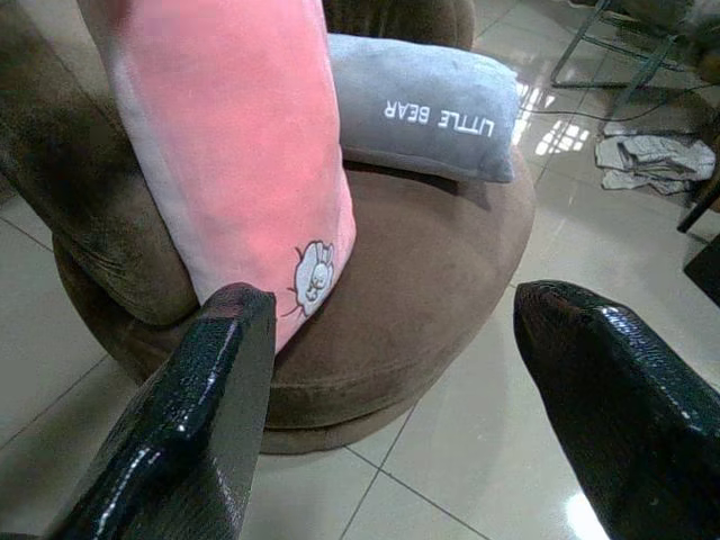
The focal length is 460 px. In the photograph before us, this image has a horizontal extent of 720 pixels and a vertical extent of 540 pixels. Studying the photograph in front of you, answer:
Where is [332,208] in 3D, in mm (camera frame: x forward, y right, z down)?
(447, -27, -56)

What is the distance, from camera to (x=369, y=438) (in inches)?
31.28

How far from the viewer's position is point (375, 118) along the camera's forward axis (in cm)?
58.5

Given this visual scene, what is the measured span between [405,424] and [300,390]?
0.390 meters

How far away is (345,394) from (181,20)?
37.9 cm

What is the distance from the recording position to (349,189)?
591mm

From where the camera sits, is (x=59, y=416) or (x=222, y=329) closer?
(x=222, y=329)

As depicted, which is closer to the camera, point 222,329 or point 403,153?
point 222,329

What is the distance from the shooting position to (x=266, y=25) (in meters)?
0.306

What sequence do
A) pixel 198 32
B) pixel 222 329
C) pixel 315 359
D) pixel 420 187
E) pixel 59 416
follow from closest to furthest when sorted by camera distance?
pixel 222 329 → pixel 198 32 → pixel 315 359 → pixel 420 187 → pixel 59 416

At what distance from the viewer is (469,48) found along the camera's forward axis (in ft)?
2.791

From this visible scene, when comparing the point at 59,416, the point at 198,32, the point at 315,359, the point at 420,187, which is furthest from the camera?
the point at 59,416

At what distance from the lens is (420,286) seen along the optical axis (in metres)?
0.534

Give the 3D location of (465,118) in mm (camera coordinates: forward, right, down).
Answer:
(562, 130, -182)

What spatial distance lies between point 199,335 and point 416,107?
0.550 metres

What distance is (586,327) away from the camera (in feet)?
0.250

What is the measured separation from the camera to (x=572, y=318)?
81mm

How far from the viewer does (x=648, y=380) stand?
0.208ft

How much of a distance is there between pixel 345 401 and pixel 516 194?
1.328 feet

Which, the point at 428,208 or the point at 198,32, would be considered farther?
the point at 428,208

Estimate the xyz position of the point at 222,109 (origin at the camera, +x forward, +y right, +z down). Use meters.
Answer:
(0.304, -0.092, -0.105)
